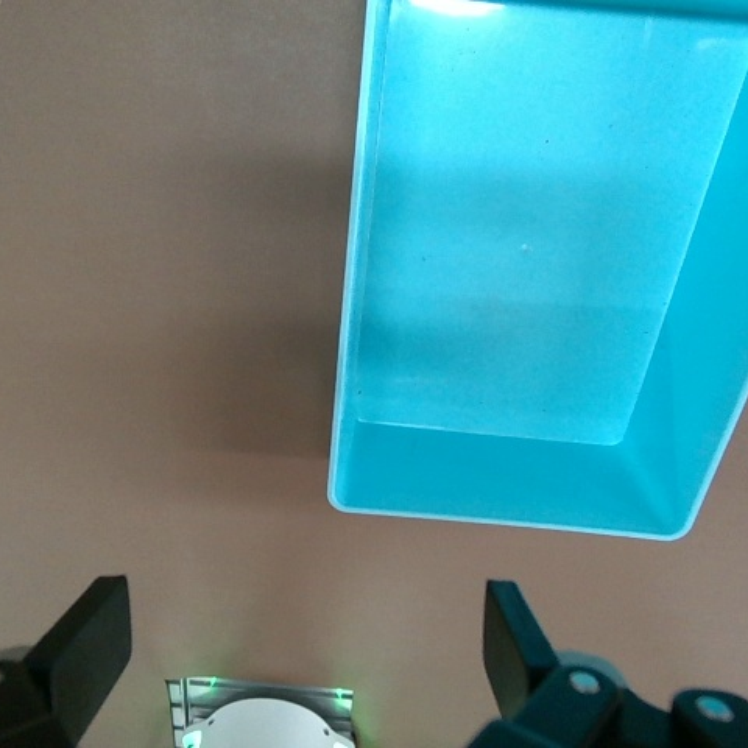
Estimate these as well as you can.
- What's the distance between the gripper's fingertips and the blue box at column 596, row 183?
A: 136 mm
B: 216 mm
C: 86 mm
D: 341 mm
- D
